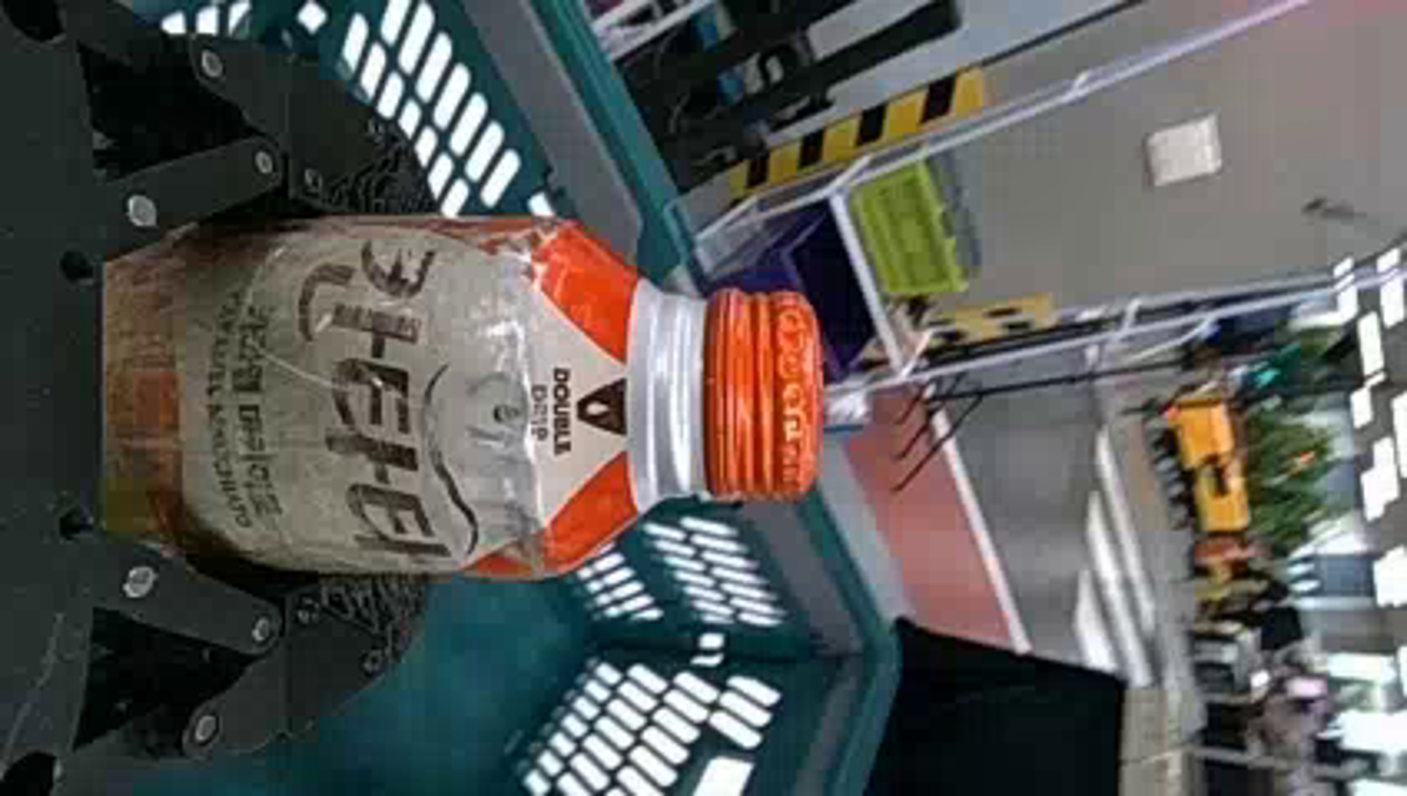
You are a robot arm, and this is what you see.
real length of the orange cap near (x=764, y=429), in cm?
3.7
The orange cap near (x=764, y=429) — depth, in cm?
12.5
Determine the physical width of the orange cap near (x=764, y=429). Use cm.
2.1
